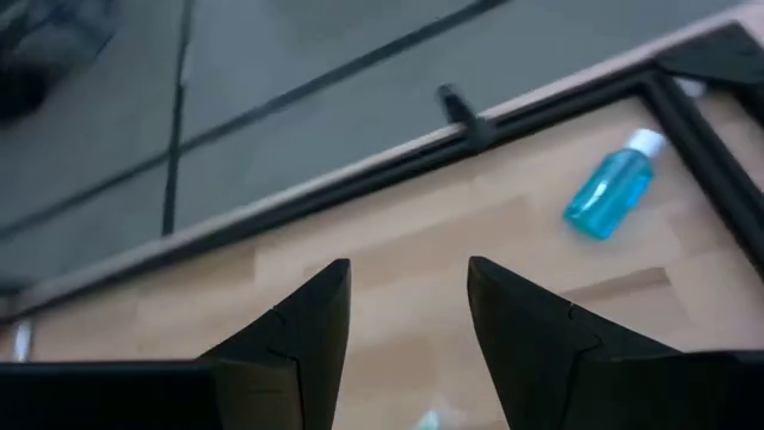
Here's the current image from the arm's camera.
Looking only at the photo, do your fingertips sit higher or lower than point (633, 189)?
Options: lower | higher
lower

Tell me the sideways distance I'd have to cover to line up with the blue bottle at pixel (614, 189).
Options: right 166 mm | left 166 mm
right 166 mm

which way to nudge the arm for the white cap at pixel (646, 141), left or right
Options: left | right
right

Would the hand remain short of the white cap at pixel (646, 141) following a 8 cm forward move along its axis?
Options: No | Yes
Yes

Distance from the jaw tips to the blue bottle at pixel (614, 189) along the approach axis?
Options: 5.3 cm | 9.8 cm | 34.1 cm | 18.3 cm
18.3 cm

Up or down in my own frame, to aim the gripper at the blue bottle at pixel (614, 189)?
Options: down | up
down

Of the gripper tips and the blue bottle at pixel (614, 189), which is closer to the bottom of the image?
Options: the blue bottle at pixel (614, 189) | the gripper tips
the gripper tips

